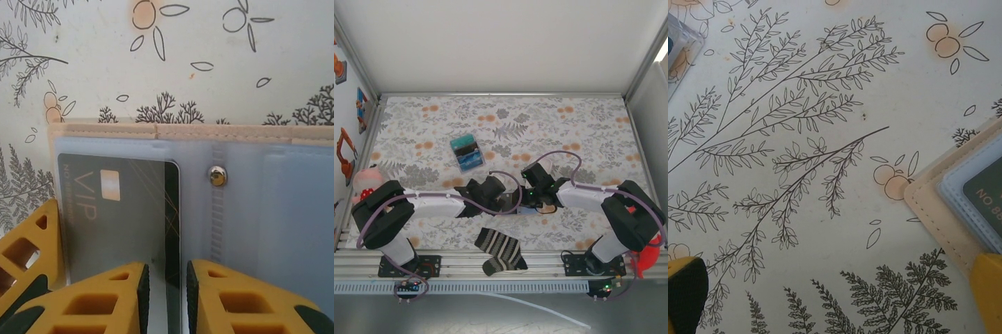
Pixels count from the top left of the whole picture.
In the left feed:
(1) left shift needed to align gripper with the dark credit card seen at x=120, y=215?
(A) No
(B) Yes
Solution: B
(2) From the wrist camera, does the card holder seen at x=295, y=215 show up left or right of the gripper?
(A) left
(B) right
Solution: B
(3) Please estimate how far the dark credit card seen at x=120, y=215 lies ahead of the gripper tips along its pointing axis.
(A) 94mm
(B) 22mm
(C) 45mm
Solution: B
